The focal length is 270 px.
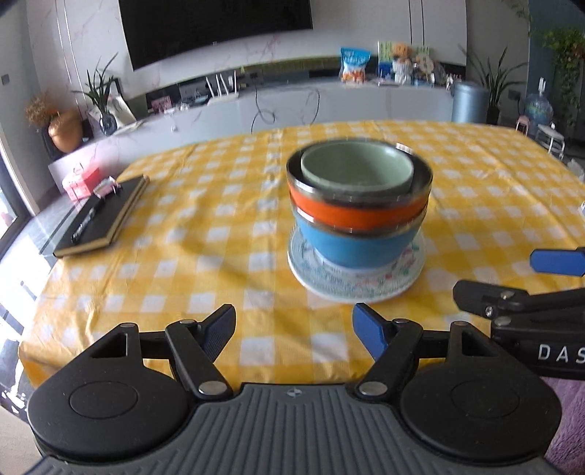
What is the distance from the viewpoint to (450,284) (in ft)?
0.82

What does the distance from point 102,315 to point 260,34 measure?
68.43 inches

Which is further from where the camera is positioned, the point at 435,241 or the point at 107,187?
the point at 107,187

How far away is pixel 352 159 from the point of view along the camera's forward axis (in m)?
0.25

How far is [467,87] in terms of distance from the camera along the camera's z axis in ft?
3.98

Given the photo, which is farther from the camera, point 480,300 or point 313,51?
point 313,51

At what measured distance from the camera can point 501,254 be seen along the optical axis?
0.27m

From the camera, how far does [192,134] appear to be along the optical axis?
1574 mm

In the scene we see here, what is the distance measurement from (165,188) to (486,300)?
527 mm

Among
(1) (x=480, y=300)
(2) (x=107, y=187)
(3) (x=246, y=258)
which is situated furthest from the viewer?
(2) (x=107, y=187)

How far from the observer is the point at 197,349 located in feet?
0.26

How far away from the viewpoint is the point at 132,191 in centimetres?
45.0

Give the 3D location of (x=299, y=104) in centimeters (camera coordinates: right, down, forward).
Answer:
(3.6, -84.5, 150.3)

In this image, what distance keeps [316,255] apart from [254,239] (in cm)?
8.9

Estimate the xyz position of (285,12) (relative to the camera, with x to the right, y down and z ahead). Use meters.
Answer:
(-0.046, -1.406, 1.209)

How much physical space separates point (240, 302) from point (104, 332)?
173 millimetres

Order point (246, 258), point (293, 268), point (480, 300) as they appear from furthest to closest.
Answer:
1. point (246, 258)
2. point (293, 268)
3. point (480, 300)

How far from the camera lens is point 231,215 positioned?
0.38 metres

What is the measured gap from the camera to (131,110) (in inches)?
64.87

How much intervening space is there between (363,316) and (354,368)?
106 mm

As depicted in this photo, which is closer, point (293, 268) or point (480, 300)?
point (480, 300)

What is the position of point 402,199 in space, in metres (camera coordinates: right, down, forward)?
(0.078, -0.032, 0.183)

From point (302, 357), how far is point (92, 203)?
50.3cm
